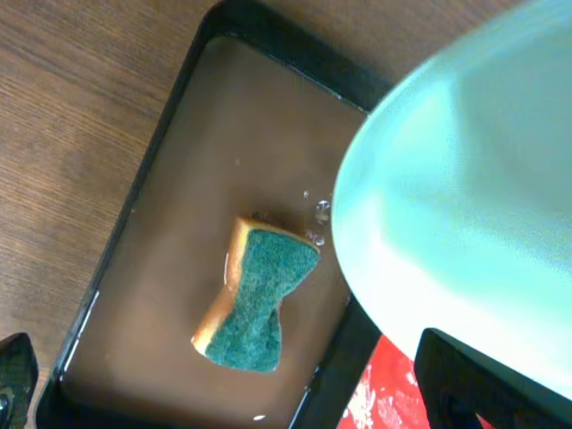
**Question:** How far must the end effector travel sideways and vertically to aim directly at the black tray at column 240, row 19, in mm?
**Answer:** right by 6mm and up by 76mm

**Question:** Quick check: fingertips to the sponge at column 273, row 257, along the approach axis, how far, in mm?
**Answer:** approx. 130mm

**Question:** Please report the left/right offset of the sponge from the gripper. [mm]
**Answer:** right by 26mm

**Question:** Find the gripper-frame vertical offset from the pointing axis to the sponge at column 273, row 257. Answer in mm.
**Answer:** down by 55mm

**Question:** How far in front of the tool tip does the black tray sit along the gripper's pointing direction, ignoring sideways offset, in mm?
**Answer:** approx. 183mm

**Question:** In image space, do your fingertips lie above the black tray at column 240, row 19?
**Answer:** no

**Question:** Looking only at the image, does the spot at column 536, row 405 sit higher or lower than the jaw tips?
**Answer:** lower

